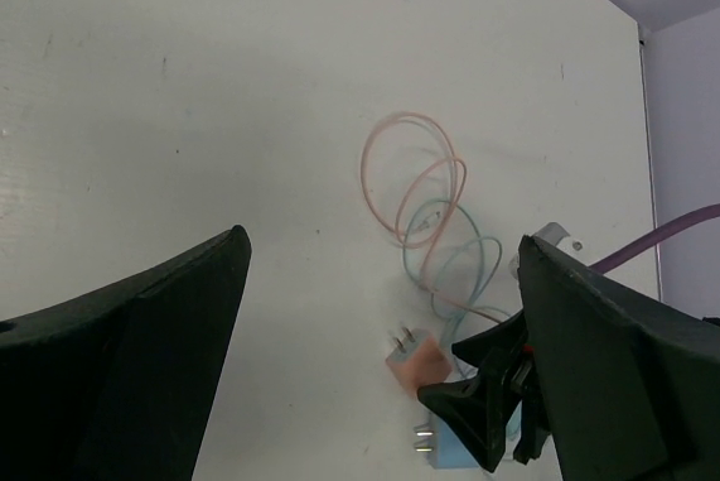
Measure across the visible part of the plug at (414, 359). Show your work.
Physical size ≈ 4.5 cm
Opposite edges: (393, 374), (437, 345)
Size in pixels = √((437 − 393)² + (374 − 345)²) = 53 px
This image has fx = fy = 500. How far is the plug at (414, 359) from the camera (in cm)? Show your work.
Distance from the camera = focal length × physical size ÷ size in pixels = 500 × 4.5 ÷ 53 = 42.5 cm
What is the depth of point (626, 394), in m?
0.078
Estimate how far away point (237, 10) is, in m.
0.374
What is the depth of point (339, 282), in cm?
40.0
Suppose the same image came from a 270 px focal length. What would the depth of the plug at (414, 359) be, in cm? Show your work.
Distance from the camera = focal length × physical size ÷ size in pixels = 270 × 4.5 ÷ 53 = 22.9 cm
